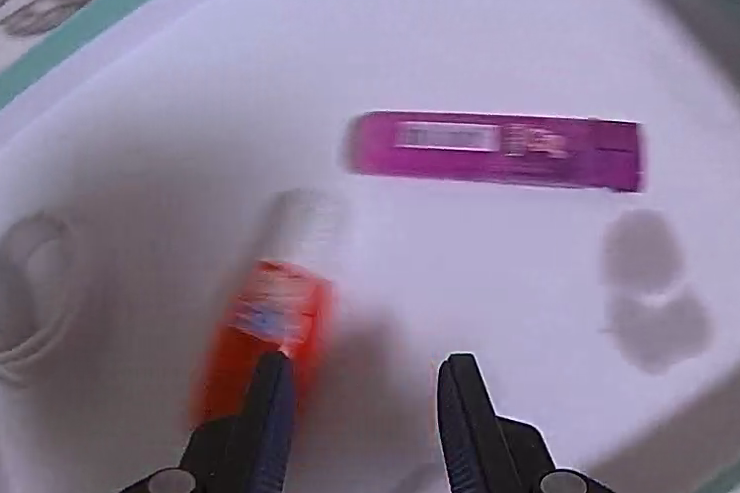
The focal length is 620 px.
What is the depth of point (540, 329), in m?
0.153
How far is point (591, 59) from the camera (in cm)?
17.5
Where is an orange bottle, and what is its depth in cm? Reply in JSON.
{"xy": [274, 319], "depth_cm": 15.2}
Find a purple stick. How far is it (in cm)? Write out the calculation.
Location: (499, 154)
Edge pixels: (493, 183), (497, 115)
Size in the image = √((497 − 493)² + (183 − 115)²) = 68 px
Physical size ≈ 1.9 cm
Distance = focal length × physical size ÷ size in the image = 620 × 1.9 ÷ 68 = 17.3 cm
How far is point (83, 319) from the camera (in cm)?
19.1
